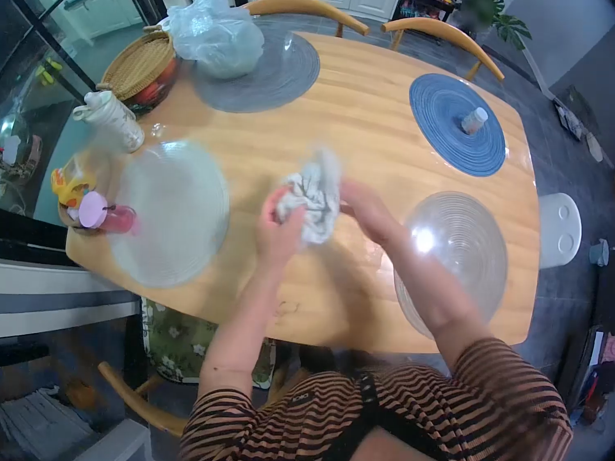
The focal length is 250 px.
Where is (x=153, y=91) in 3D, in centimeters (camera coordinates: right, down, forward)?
(-39.7, -36.1, 49.5)

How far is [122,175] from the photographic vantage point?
0.498 meters

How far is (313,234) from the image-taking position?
1.259ft

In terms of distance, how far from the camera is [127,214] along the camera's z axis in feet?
1.571

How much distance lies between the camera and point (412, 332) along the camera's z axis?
466 millimetres

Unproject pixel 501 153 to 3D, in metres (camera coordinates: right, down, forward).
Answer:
(0.586, -0.226, 0.566)

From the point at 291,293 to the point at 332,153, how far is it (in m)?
0.277

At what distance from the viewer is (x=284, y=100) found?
547 mm

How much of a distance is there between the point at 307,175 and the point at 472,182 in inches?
17.75

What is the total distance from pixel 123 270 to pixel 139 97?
0.450m

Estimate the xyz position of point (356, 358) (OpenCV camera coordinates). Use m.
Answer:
(0.093, 0.239, 0.427)

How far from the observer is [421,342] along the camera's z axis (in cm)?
45.0

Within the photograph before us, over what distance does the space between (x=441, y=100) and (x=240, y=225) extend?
2.126 ft

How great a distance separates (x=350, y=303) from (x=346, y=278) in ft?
0.175

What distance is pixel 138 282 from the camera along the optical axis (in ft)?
1.578

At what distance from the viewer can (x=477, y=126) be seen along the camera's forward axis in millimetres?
529

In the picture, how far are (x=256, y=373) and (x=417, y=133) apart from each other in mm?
874

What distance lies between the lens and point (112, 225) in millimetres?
476
